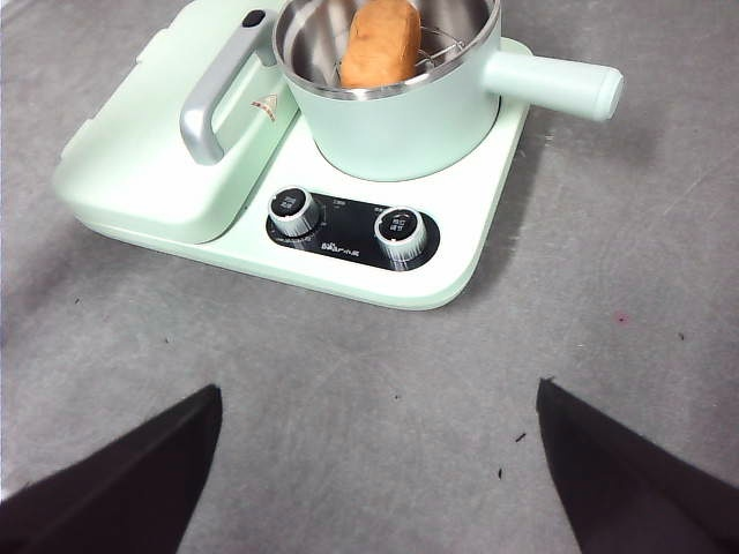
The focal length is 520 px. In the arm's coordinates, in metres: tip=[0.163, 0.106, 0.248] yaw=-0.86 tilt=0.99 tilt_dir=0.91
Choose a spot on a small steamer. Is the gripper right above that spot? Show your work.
Small steamer: pixel (393, 117)
Spot straight below the gripper: (487, 538)
Offset right in the image ≈ -0.023 m
Offset up in the image ≈ 0.228 m
Image right, in the arm's axes = (cos(yaw), sin(yaw)) = (cos(-0.86), sin(-0.86)) = (0.652, -0.758)
Image up, in the arm's axes = (-sin(yaw), cos(yaw)) = (0.758, 0.652)
Move = offset right × image right + offset up × image up = -0.023 × (0.652, -0.758) + 0.228 × (0.758, 0.652) = (0.158, 0.166) m
Goal = tip + move = (0.163, 0.106) + (0.158, 0.166) = (0.321, 0.272) m
Distance to move = √(0.158² + 0.166²) = 0.229 m
Lined up (within 0.02 m)? 0.229 ≥ 0.02, so no
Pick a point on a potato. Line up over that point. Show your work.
Potato: pixel (379, 43)
Spot straight below the gripper: (487, 538)
Offset right in the image ≈ -0.027 m
Offset up in the image ≈ 0.282 m
Image right, in the arm's axes = (cos(yaw), sin(yaw)) = (cos(-0.86), sin(-0.86)) = (0.652, -0.758)
Image up, in the arm's axes = (-sin(yaw), cos(yaw)) = (0.758, 0.652)
Move = offset right × image right + offset up × image up = -0.027 × (0.652, -0.758) + 0.282 × (0.758, 0.652) = (0.196, 0.204) m
Goal = tip + move = (0.163, 0.106) + (0.196, 0.204) = (0.359, 0.310) m
Distance to move = √(0.196² + 0.204²) = 0.283 m
Already lined up (within 0.02 m)? 0.283 ≥ 0.02, so no
